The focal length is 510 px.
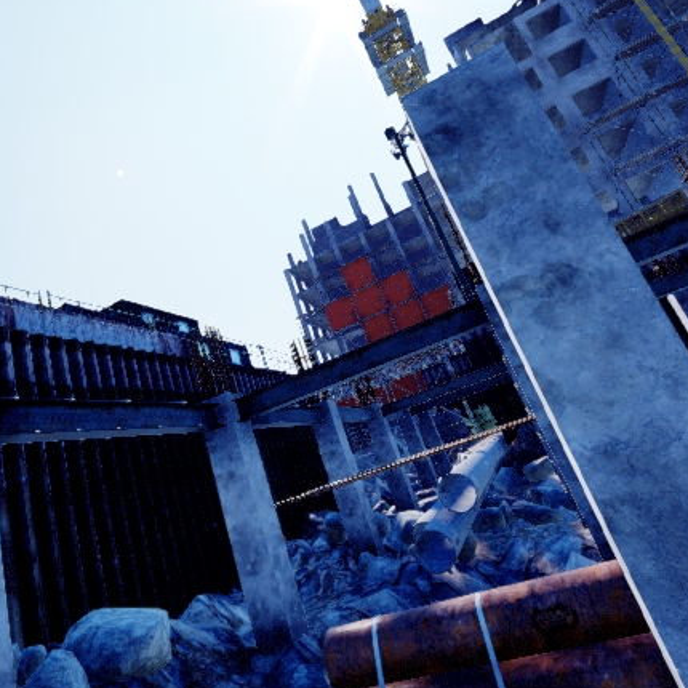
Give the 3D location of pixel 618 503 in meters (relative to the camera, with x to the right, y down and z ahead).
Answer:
(1.16, 0.66, 2.39)

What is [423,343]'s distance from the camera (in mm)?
8049

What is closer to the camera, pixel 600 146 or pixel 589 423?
pixel 589 423

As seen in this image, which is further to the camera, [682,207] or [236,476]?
[682,207]

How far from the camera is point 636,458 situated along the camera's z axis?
2.38 metres

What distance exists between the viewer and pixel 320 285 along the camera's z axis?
70856 millimetres

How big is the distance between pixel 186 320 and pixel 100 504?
55.6 ft

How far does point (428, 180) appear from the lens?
78.9 meters

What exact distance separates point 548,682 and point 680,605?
402 cm

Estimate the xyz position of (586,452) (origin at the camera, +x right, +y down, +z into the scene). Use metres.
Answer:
(1.06, 0.46, 2.44)

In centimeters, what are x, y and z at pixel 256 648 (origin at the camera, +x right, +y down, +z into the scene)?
(-139, 465, 824)

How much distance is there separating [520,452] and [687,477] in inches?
870

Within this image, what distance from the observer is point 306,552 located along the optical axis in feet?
45.4

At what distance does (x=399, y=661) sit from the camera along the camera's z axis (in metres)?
6.25

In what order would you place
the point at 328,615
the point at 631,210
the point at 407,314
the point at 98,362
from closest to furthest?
the point at 328,615 < the point at 98,362 < the point at 631,210 < the point at 407,314

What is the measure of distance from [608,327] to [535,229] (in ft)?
1.87

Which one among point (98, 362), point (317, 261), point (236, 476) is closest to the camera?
point (236, 476)

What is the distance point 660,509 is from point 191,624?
829 centimetres

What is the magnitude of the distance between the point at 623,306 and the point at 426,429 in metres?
25.6

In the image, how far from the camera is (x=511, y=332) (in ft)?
9.01

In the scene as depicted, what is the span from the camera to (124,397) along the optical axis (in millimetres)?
13259

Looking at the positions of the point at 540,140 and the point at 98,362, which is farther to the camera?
the point at 98,362

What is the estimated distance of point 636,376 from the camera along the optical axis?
2.41m
